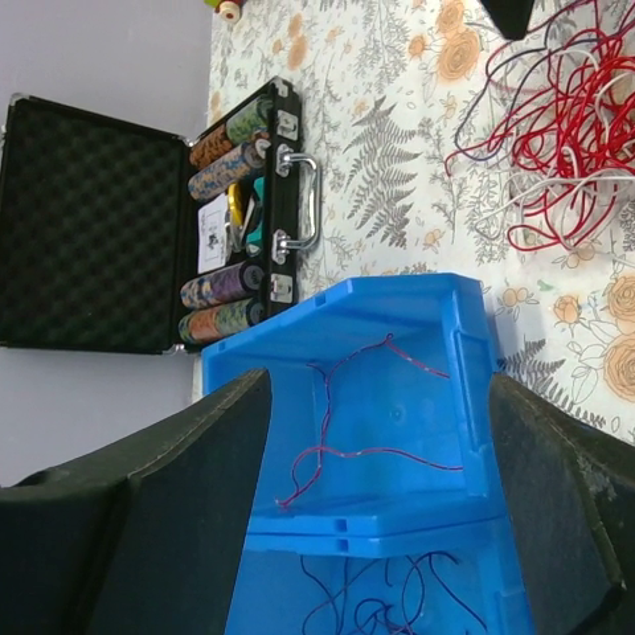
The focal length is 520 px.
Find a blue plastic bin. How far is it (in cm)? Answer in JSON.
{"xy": [389, 404], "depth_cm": 43.8}
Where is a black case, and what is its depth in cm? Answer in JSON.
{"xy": [93, 257], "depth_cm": 63.6}
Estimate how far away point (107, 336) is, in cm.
63.4
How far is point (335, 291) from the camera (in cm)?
32.9
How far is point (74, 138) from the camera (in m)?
0.635
